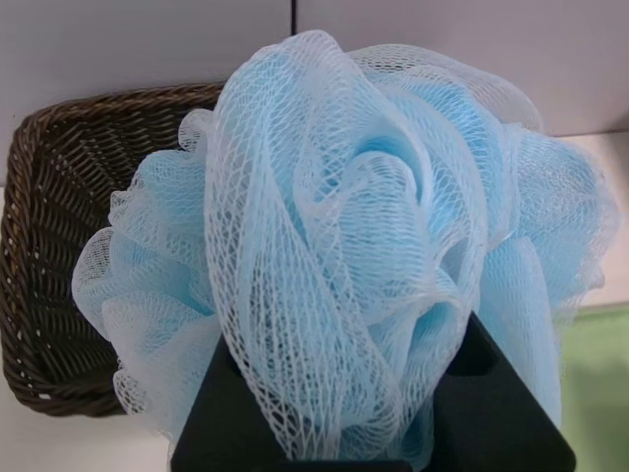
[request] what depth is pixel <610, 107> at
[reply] Pixel <610, 107> sits about 43.4 centimeters away.
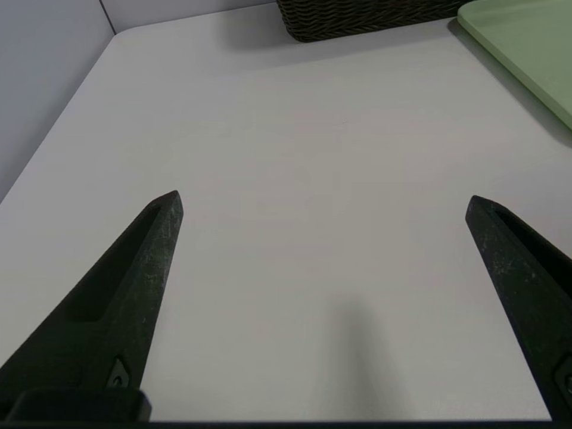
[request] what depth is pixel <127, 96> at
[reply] Pixel <127, 96> sits about 40.8 centimeters away.
